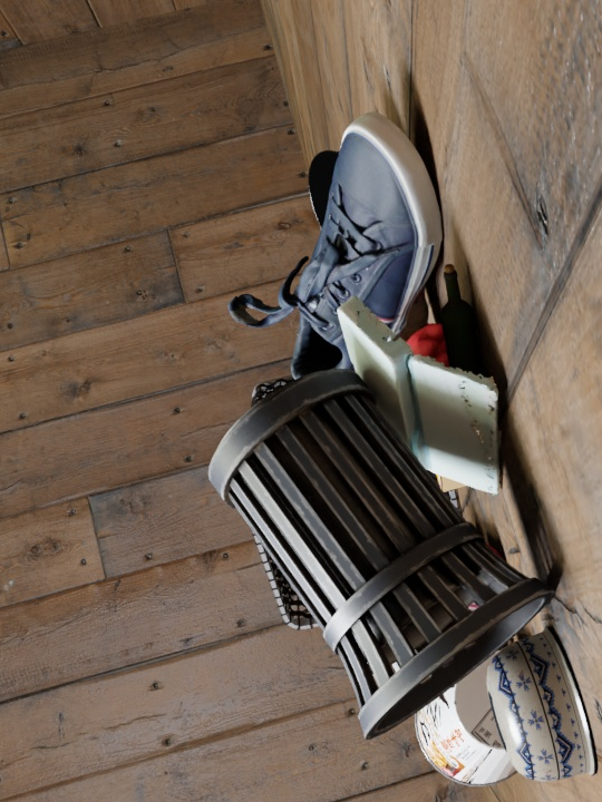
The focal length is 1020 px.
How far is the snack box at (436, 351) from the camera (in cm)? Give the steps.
Opposite edges: (422, 326), (462, 489)
Real span across the view ≈ 15.7 cm
Span in the image = √((462 - 422)² + (489 - 326)²) = 168 px
Distance from the camera = focal length × real span / span in the image = 1020 × 15.7 / 168 = 95.3 cm
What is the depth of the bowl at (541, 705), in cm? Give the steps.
Opposite edges: (517, 639), (563, 778)
Real span across the view ≈ 11.4 cm
Span in the image = √((563 - 517)² + (778 - 639)²) = 146 px
Distance from the camera = focal length × real span / span in the image = 1020 × 11.4 / 146 = 79.6 cm
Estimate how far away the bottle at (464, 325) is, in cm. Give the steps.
Opposite edges: (446, 264), (471, 372)
Real span across the view ≈ 8.2 cm
Span in the image = √((471 - 446)² + (372 - 264)²) = 111 px
Distance from the camera = focal length × real span / span in the image = 1020 × 8.2 / 111 = 75.4 cm
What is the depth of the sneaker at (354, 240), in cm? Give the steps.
Opposite edges: (425, 167), (290, 371)
Real span across the view ≈ 20.1 cm
Span in the image = √((425 - 290)² + (371 - 167)²) = 245 px
Distance from the camera = focal length × real span / span in the image = 1020 × 20.1 / 245 = 83.7 cm
